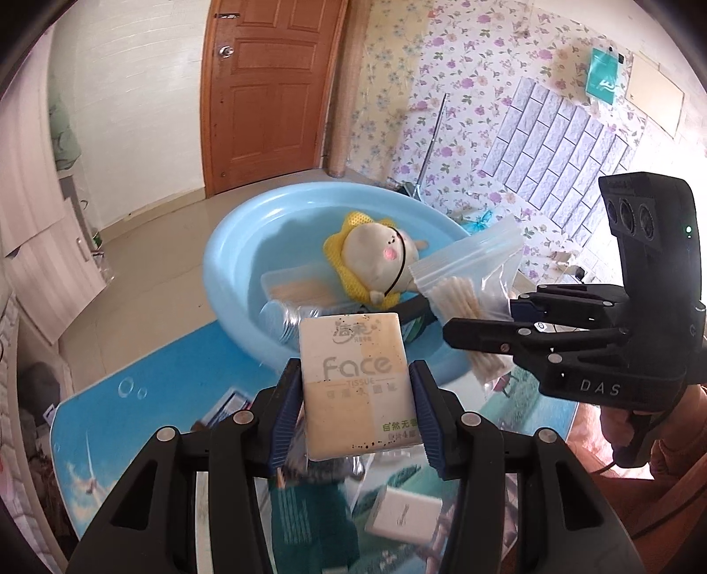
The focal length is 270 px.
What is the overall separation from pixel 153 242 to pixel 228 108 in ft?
2.673

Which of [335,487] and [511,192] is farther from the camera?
[511,192]

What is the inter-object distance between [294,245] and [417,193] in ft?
3.991

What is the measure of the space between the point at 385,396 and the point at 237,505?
0.071 metres

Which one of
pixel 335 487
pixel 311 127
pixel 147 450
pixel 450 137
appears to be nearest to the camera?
pixel 147 450

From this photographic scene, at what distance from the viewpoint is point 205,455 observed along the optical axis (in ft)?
0.200

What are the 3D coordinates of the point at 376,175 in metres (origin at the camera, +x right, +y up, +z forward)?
(0.143, 0.794, 1.666)

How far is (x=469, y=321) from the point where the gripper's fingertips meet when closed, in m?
0.065

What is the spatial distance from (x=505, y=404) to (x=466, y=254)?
0.167m

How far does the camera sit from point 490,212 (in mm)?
1243

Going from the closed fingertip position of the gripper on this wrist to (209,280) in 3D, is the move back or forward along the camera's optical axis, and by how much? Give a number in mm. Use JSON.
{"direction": "forward", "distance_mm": 26}

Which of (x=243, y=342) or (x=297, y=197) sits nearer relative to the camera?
(x=243, y=342)

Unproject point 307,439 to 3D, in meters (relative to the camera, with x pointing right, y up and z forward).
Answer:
(-0.018, -0.054, 0.091)

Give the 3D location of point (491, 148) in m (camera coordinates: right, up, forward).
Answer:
(0.679, 0.737, 1.085)

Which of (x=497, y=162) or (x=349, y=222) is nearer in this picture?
(x=349, y=222)

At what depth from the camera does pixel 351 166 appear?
5.813 feet

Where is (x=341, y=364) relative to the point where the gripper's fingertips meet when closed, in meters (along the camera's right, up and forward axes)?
(-0.005, 0.007, -0.023)

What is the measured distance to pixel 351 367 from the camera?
10.7cm

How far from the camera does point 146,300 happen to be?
846mm

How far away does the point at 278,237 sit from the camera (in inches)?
10.42

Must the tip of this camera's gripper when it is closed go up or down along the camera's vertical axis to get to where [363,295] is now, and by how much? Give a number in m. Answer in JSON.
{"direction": "up", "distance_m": 0.035}

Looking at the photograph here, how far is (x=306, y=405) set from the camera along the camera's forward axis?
3.88 inches

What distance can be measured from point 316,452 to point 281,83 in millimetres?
1755

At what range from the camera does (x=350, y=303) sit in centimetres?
24.3

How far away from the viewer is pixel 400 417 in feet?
0.322

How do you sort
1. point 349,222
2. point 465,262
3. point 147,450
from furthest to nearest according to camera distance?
1. point 349,222
2. point 465,262
3. point 147,450

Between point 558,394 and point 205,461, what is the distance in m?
0.134
